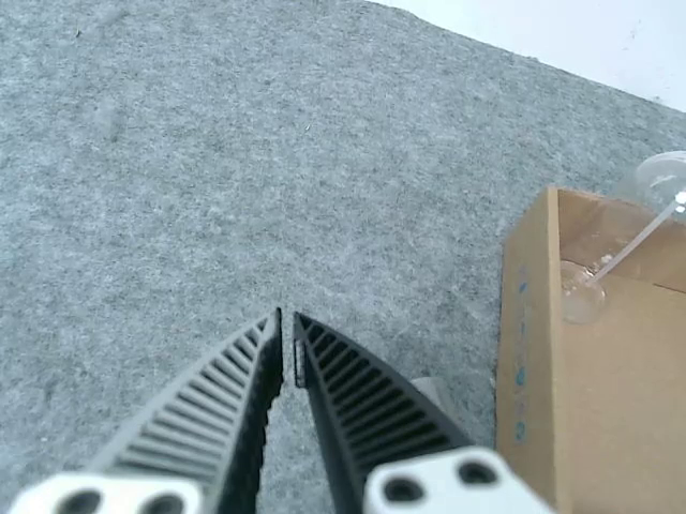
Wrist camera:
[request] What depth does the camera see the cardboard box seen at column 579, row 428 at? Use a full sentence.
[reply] From the viewpoint of this photo, the cardboard box seen at column 579, row 428 is 235 millimetres away.
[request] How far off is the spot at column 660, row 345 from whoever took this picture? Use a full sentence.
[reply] The spot at column 660, row 345 sits 259 millimetres from the camera.
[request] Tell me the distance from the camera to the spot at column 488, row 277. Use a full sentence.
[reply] The spot at column 488, row 277 has a depth from the camera of 280 millimetres.
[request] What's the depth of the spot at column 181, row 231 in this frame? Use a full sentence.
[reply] Relative to the camera, the spot at column 181, row 231 sits at a depth of 263 millimetres.
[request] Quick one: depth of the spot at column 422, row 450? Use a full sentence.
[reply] From the viewpoint of this photo, the spot at column 422, row 450 is 87 millimetres away.
